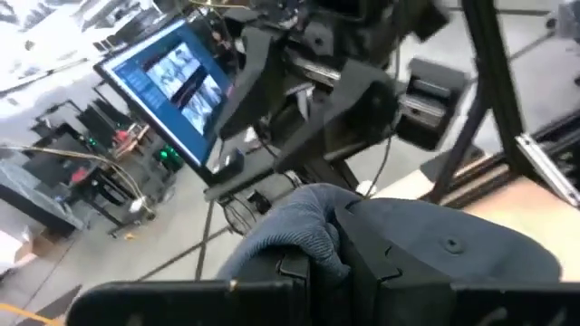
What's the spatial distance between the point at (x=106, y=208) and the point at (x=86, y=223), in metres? 1.213 m
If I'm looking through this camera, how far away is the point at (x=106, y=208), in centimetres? 446.6 cm
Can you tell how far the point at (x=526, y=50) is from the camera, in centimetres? 226.8 cm
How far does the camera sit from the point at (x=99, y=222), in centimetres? 505.0 cm
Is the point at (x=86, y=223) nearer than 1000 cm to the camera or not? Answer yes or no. yes
